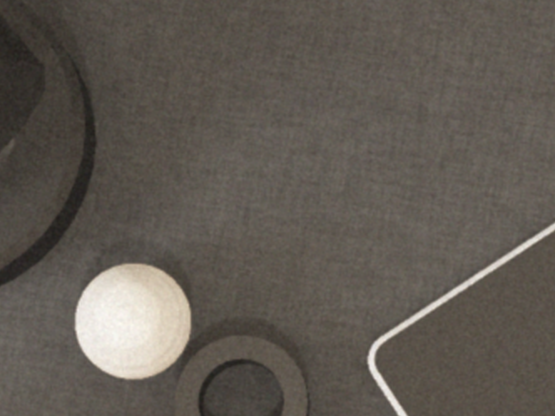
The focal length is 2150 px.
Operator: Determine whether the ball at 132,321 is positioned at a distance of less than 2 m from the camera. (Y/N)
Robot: Y
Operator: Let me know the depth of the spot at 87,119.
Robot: approx. 0.82 m
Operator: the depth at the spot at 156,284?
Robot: approx. 0.79 m
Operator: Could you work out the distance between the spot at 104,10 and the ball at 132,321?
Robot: approx. 0.14 m
